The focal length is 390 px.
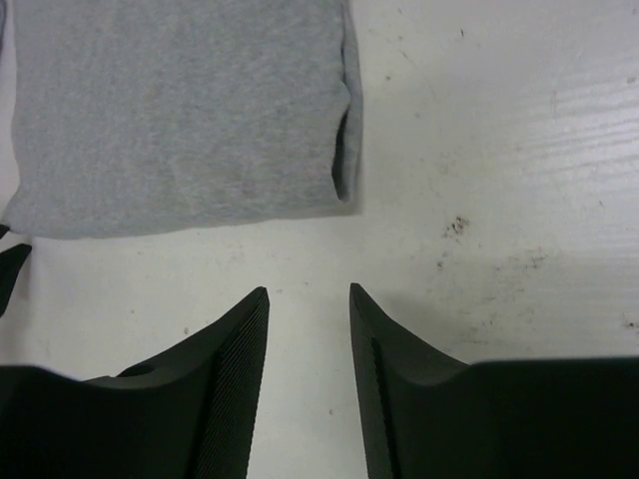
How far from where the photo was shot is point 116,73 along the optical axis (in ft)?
1.040

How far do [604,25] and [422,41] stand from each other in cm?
6.6

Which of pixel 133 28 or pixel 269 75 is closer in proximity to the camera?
pixel 269 75

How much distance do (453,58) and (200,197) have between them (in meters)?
0.169

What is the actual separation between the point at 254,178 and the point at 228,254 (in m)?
0.053

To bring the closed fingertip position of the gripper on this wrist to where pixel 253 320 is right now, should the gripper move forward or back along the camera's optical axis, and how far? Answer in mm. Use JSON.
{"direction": "back", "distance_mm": 34}

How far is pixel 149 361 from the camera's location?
0.082 metres

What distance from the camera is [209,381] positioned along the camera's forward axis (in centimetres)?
7.3

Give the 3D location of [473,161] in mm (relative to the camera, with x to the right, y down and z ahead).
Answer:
(63, -34, 160)

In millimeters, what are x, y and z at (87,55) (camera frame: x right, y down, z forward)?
(-208, -167, 345)

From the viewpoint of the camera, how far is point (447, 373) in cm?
6.7

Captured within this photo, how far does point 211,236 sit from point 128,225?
96 millimetres

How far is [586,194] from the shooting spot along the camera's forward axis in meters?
0.139

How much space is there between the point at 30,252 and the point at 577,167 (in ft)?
1.676

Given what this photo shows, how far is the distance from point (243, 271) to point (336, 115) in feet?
0.356

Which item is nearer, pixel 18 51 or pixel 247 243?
pixel 247 243

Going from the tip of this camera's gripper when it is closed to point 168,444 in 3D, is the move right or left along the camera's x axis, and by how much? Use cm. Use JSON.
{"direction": "left", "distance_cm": 1.8}

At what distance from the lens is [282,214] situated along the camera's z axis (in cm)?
21.6

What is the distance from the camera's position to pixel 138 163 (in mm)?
300

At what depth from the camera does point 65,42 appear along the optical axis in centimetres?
36.9

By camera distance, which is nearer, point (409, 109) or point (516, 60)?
point (516, 60)

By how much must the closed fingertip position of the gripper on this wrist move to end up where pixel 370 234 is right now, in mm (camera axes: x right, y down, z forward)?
(29, -24, 39)

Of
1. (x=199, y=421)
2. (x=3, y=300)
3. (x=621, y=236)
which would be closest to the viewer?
(x=199, y=421)

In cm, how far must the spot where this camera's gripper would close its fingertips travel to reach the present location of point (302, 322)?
7.0

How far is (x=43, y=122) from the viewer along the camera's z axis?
0.403m

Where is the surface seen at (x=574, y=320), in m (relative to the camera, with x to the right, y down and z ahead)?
(0.093, 0.028, 0.142)

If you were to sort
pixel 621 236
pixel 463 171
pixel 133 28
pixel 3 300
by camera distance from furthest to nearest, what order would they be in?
pixel 3 300 → pixel 133 28 → pixel 463 171 → pixel 621 236
